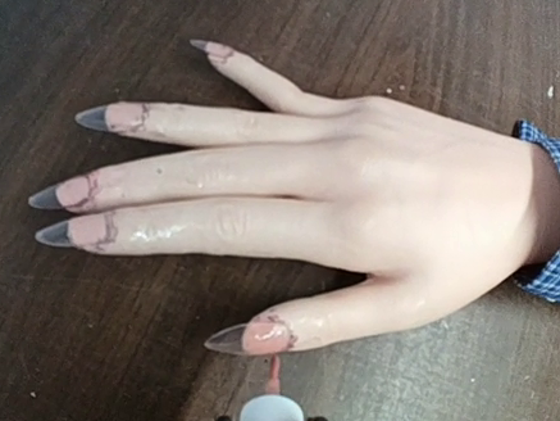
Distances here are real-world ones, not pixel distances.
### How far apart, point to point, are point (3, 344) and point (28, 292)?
2.2 cm

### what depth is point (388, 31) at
19.6 cm

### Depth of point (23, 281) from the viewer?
13.4 cm

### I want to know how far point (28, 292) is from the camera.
13.3 cm

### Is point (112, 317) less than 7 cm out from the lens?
no

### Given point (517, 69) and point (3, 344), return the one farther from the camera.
point (517, 69)

